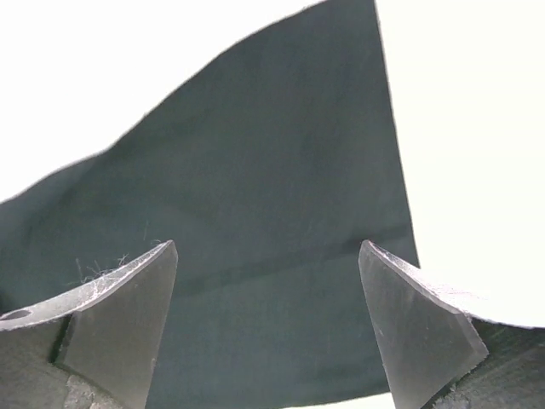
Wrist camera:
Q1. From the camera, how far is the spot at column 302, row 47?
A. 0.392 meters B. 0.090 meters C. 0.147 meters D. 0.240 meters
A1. D. 0.240 meters

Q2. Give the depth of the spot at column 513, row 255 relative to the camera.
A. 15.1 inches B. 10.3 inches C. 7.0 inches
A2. B. 10.3 inches

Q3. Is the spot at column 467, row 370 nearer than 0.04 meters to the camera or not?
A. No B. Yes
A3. A. No

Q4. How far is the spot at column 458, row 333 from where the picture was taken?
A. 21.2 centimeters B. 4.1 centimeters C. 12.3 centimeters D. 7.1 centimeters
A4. D. 7.1 centimeters

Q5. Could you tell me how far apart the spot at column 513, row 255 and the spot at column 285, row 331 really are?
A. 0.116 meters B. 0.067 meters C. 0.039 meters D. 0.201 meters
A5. D. 0.201 meters

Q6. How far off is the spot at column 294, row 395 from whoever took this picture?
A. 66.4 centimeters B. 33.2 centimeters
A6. B. 33.2 centimeters

